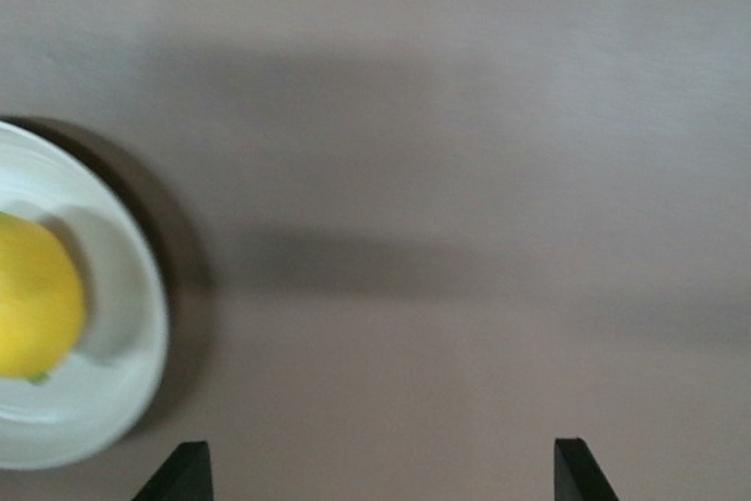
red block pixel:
not in this picture
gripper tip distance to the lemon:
8.4 inches
